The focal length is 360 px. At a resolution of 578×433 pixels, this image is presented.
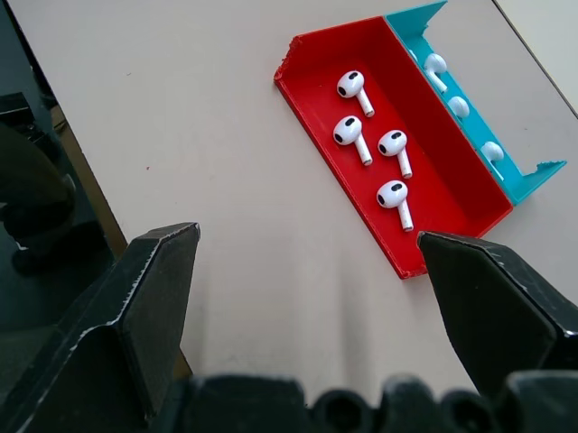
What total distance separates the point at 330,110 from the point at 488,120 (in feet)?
0.460

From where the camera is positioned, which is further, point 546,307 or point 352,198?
point 352,198

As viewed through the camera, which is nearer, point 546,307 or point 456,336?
point 546,307

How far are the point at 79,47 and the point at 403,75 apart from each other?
0.187m

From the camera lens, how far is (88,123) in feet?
0.567

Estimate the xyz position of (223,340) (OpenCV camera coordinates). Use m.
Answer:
(-0.028, 0.057, 0.159)

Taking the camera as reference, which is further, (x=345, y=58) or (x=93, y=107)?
(x=345, y=58)

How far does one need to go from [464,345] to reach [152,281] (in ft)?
0.236

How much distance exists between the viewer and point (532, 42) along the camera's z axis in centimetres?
33.9

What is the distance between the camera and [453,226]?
0.226 meters

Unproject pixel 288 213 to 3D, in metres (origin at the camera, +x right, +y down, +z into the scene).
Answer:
(0.002, 0.000, 0.192)

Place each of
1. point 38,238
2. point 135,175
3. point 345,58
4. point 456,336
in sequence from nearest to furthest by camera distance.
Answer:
1. point 456,336
2. point 135,175
3. point 345,58
4. point 38,238

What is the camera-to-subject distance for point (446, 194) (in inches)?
9.15

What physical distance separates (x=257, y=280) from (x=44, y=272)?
797 millimetres

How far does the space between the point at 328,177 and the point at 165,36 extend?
0.123m

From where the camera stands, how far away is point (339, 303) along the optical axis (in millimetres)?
184

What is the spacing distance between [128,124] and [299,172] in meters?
0.093

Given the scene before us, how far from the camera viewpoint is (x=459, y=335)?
0.282 feet

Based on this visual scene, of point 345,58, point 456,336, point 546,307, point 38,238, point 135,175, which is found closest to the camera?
point 546,307

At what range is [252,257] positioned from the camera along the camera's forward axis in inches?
6.97

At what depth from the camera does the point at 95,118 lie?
174 mm

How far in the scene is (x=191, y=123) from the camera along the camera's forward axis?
0.629 ft

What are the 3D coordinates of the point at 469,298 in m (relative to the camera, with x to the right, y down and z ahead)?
(0.041, 0.019, 0.080)
